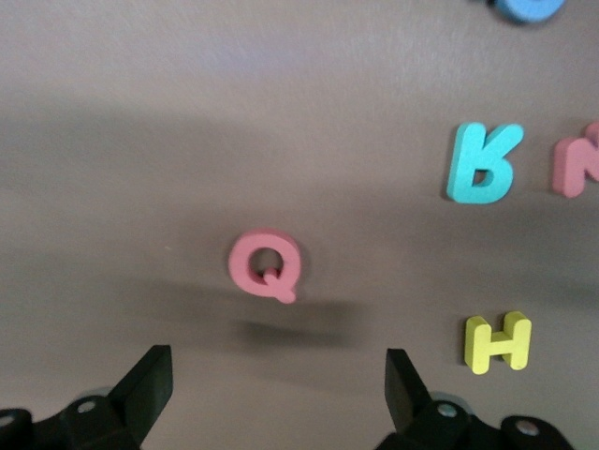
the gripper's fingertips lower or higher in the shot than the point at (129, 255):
Lower.
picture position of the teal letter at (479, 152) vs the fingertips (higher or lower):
Higher.
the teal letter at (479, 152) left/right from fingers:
Right: 8.5 centimeters.
